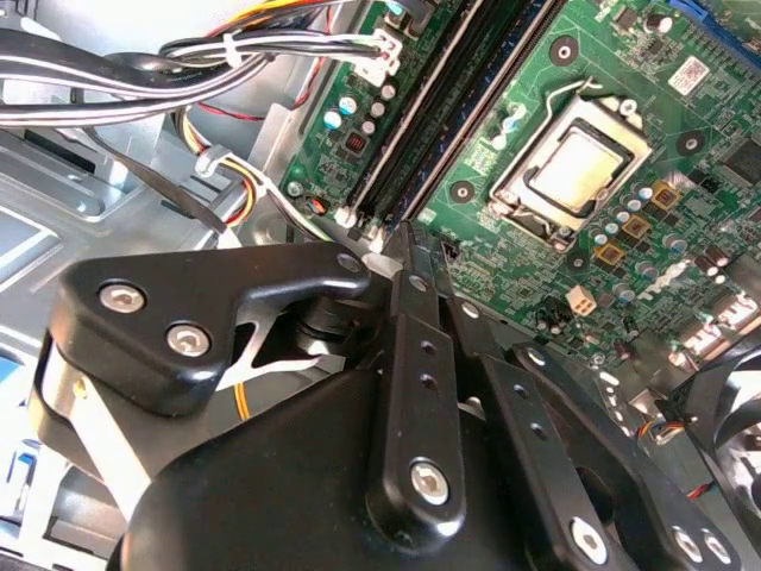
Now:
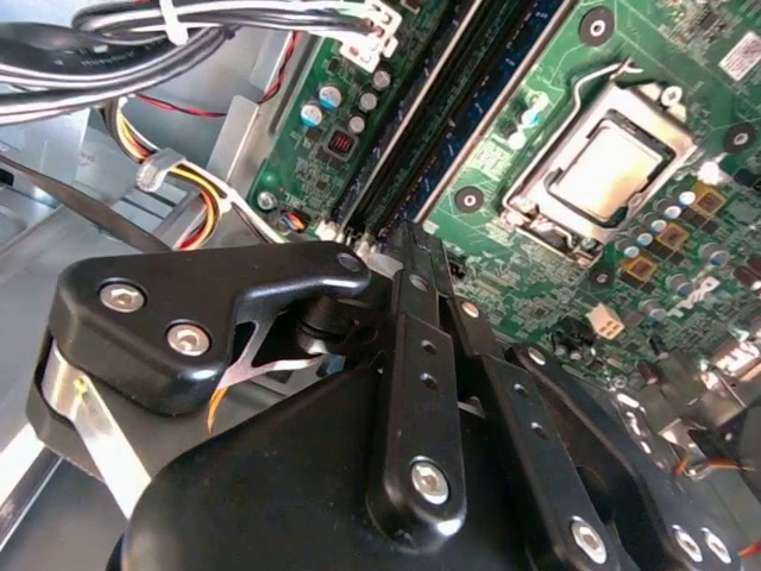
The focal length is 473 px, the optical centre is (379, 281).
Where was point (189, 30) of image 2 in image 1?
[242, 56]
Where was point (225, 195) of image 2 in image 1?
[262, 183]
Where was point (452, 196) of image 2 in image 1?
[447, 189]
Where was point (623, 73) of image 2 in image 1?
[587, 88]
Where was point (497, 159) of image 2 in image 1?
[485, 158]
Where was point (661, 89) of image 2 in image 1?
[619, 102]
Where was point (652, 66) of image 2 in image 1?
[612, 82]
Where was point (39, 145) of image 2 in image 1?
[126, 141]
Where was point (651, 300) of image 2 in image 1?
[622, 283]
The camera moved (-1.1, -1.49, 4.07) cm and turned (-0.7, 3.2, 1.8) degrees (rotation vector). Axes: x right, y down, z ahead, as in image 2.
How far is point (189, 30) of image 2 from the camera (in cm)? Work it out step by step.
In image 1: (242, 56)
Lens distortion: small
With the camera's turn undone = (242, 56) rotated by (0.7, -3.2, -1.8) degrees = (205, 50)
Disparity in y = 50 − 30 = 20 px
Pixels from centre = 50 − 281 = -231 px
Depth = (focal length × move down − pixels from centre × move ahead) ÷ disparity = (473 × (-1.49) − (-231) × 4.07) ÷ 20 = (-704.77 − (-940.17)) ÷ 20 = 235.4 ÷ 20 = 11.8 cm
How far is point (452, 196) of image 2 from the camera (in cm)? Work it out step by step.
In image 1: (447, 189)
Lens distortion: small
With the camera's turn undone = (447, 189) rotated by (0.7, -3.2, -1.8) degrees = (417, 182)
Disparity in x = 417 − 452 = -35 px
Pixels from centre = 417 − 379 = 38 px
Depth = (focal length × move right − pixels from centre × move ahead) ÷ disparity = (473 × (-1.1) − 38 × 4.07) ÷ (-35) = (-520.3 − 154.66) ÷ (-35) = -674.96 ÷ (-35) = 19.3 cm
